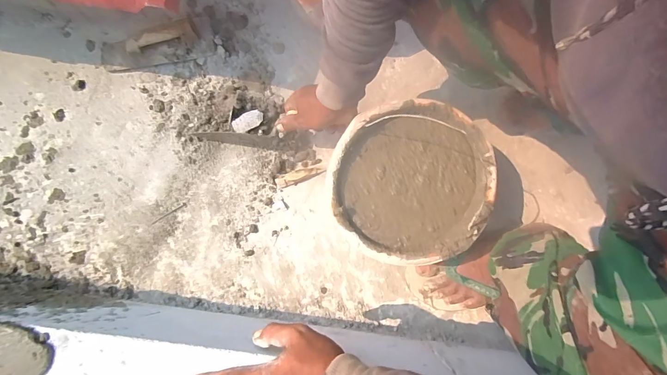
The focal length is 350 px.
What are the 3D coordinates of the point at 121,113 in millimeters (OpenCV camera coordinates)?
(-430, -149, 718)

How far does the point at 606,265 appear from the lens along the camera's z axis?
34.0cm

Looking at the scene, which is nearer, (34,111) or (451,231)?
(451,231)

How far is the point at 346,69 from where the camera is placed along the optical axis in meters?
0.484

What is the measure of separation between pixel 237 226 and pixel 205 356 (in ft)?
0.946

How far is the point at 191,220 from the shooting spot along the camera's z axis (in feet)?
2.234

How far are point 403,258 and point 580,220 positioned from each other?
1.411 ft

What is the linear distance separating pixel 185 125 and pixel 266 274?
1.065 ft

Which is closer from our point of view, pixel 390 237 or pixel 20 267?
pixel 390 237

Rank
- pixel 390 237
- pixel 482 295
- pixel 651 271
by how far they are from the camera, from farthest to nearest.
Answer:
pixel 482 295 > pixel 390 237 > pixel 651 271

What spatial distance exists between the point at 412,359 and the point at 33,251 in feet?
2.289

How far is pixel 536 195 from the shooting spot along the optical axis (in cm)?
70.4

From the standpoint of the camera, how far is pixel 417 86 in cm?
74.4

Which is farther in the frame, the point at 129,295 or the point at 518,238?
the point at 129,295

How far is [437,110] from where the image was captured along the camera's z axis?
0.558 metres

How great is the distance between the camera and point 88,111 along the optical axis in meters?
0.717

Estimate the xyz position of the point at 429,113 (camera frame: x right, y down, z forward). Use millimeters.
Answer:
(154, -117, 565)

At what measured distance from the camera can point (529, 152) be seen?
2.342 ft

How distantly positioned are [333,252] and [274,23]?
0.500m

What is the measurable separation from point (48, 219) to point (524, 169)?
3.045 feet

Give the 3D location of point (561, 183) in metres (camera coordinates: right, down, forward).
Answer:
(0.454, -0.009, 0.705)

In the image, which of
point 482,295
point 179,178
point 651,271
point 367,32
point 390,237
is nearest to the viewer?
point 651,271

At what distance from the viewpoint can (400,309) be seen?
65.7 centimetres
